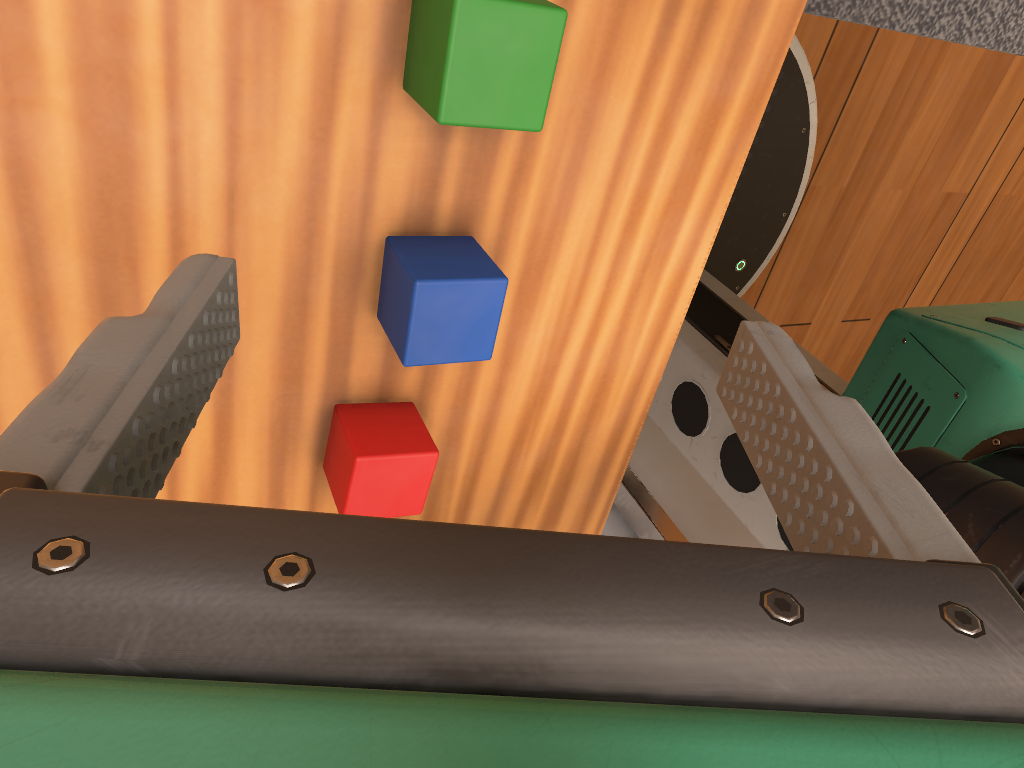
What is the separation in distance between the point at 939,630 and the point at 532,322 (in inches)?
13.28

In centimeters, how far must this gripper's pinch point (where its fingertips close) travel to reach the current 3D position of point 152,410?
7.5

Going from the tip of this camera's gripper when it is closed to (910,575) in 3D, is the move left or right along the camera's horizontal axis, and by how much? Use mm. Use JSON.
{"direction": "right", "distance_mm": 50}

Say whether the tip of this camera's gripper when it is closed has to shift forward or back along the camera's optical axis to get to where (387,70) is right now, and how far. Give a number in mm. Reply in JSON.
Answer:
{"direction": "forward", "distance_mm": 130}

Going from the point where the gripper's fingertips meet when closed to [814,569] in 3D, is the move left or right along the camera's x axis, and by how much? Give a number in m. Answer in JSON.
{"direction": "right", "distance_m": 0.038}

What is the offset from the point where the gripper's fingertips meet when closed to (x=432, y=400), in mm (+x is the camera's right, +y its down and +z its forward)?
(-41, 22, 246)

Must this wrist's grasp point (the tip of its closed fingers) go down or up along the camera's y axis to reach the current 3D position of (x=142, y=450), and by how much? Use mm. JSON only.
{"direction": "down", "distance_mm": 23}

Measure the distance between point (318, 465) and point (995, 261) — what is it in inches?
85.74

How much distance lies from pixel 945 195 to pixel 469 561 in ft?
6.585

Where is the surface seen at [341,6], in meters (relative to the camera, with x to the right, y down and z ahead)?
(-0.064, -0.142, 0.273)

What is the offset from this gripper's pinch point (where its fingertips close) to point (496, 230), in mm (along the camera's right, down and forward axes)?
(-3, -64, 197)

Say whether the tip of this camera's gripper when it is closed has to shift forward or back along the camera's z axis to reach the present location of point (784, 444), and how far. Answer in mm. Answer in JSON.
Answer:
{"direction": "back", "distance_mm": 24}

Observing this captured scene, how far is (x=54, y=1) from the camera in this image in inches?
9.35

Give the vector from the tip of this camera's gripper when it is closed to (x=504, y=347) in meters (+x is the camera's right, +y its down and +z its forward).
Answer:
(0.000, -0.008, 0.245)

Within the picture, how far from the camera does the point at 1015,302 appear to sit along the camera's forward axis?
2.141 feet

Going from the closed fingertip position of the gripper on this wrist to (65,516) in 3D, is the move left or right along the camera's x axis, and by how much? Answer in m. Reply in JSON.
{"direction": "left", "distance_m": 0.040}

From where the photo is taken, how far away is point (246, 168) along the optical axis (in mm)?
294

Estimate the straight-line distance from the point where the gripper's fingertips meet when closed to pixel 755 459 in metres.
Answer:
0.063

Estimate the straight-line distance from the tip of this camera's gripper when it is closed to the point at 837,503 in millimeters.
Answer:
80

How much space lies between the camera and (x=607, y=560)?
0.078 meters
